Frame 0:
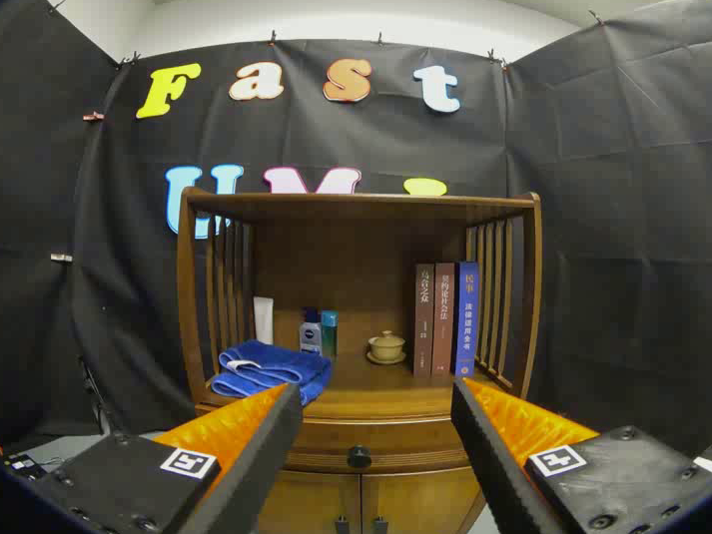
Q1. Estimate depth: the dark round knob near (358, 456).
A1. 43.8 cm

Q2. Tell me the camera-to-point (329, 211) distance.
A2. 57.1 cm

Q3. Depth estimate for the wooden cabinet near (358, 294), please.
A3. 80.4 cm

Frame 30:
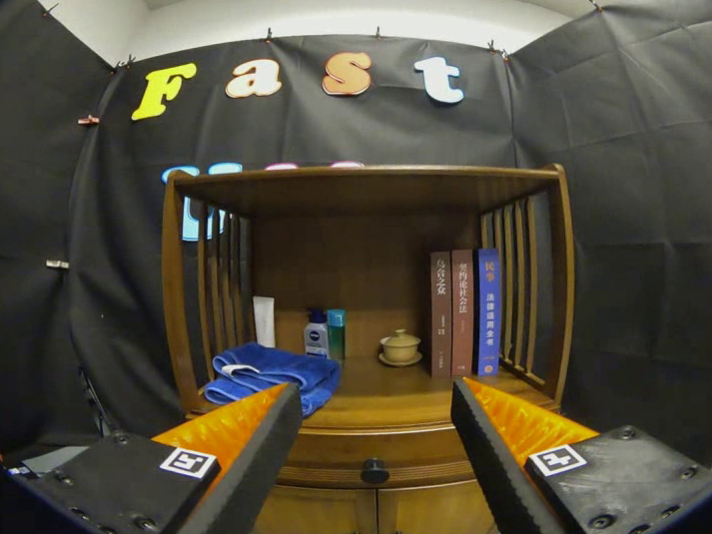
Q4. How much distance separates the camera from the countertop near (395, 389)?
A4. 53.1 cm

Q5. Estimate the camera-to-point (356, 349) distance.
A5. 73.7 cm

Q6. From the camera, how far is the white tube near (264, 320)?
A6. 67.1 cm

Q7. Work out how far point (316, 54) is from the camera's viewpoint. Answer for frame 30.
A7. 114.6 cm

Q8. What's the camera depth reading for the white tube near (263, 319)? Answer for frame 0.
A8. 73.6 cm

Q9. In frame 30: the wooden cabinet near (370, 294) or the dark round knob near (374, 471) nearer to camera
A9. the dark round knob

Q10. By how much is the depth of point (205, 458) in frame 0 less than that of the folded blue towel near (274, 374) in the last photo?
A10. 40.0 cm

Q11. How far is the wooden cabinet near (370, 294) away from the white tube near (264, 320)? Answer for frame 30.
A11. 24.6 cm

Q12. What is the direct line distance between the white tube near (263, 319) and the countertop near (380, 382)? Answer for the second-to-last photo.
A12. 31.5 cm

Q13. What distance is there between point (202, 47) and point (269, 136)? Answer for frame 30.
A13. 76.9 cm

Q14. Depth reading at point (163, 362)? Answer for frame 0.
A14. 113.4 cm

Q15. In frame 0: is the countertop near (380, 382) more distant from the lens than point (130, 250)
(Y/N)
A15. N

